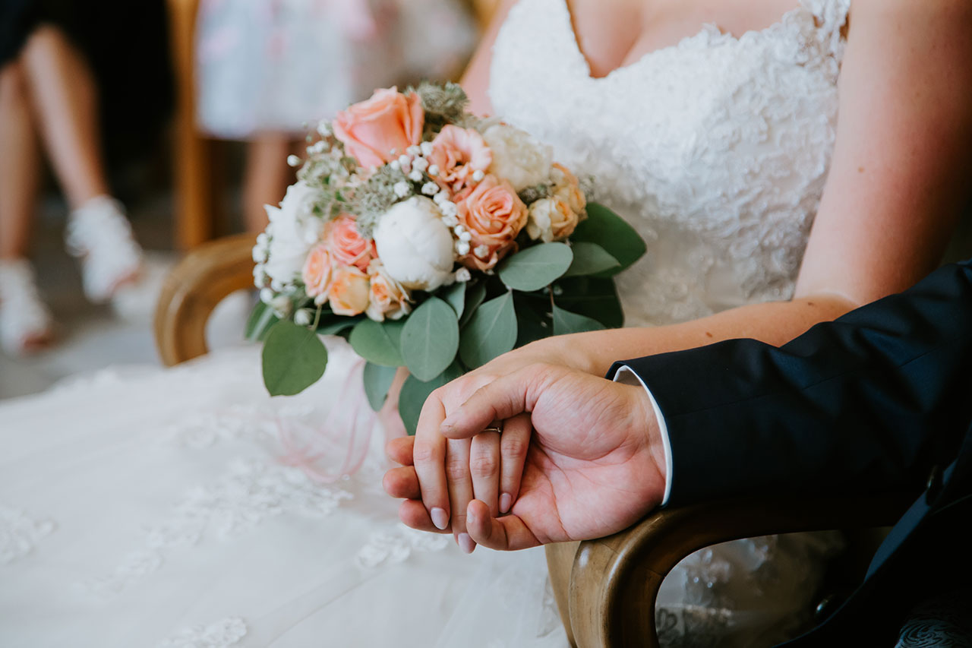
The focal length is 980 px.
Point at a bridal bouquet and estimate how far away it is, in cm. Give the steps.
Location: (429, 247)
Endpoints: (254, 276), (618, 218)
Size in the image = sqrt((618 - 254)^2 + (276 - 218)^2) = 369 px
Real size ≈ 26.8 cm
Depth = focal length * real size / size in the image = 980 * 26.8 / 369 = 71.2 cm
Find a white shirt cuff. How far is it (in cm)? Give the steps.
Location: (662, 426)
Endpoints: (630, 367), (667, 503)
Size in the image = sqrt((667 - 630)^2 + (503 - 367)^2) = 141 px
Real size ≈ 8.7 cm
Depth = focal length * real size / size in the image = 980 * 8.7 / 141 = 60.5 cm
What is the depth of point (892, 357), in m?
0.590
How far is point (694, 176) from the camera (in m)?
0.813
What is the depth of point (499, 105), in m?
0.952
